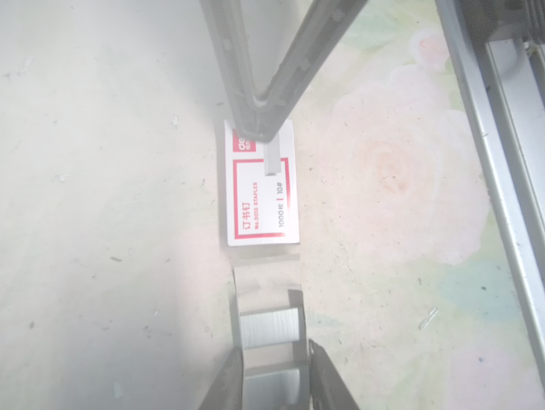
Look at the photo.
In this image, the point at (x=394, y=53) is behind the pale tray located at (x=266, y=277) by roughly 4 cm.
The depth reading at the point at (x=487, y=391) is 9 cm.
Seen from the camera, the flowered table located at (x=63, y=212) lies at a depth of 11 cm.
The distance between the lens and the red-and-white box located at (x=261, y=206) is 10 cm.
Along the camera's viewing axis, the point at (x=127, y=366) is 9 cm out.
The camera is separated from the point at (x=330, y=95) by 12 cm.
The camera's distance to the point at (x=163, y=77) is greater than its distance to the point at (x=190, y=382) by 3 cm.
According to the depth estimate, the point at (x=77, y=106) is 12 cm from the camera.
